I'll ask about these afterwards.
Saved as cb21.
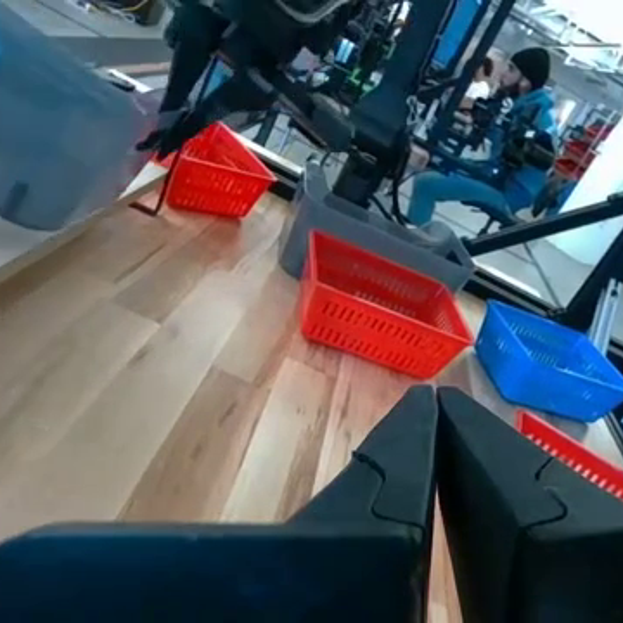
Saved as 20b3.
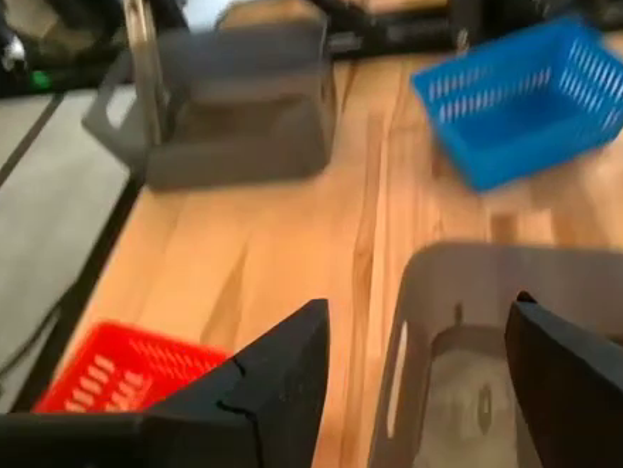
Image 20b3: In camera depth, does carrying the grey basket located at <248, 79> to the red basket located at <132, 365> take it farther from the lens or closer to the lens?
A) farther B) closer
B) closer
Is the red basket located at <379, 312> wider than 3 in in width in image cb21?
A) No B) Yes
B) Yes
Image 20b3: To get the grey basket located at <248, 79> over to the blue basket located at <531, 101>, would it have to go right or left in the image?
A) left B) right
B) right
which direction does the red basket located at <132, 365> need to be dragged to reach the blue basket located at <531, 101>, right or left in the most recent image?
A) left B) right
B) right
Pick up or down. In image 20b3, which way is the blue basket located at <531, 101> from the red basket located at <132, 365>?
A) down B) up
B) up
